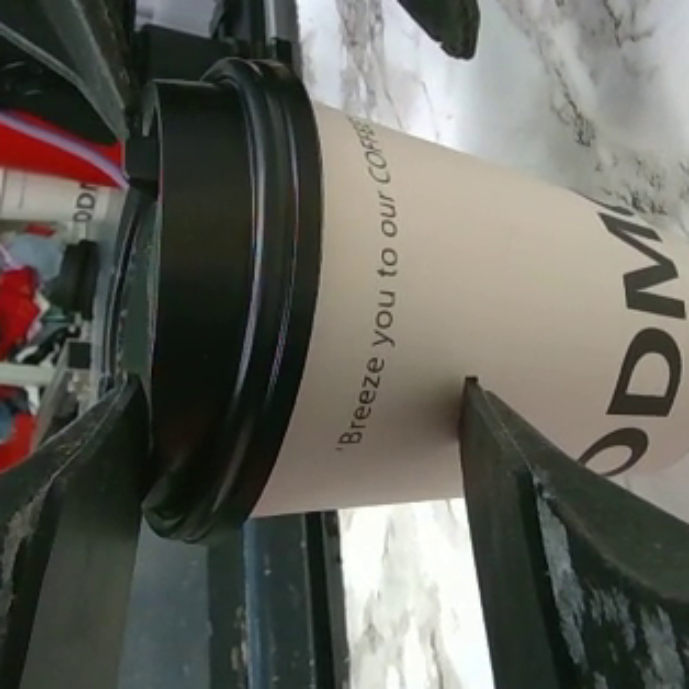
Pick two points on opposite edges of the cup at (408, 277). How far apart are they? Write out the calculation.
Real size: about 6.9 cm
Edge pixels: (386, 127), (442, 496)
Apparent size = sqrt((442 - 386)^2 + (496 - 127)^2) = 373 px
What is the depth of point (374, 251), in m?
0.14
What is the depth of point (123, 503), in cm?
12.4
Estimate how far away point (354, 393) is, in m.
0.14
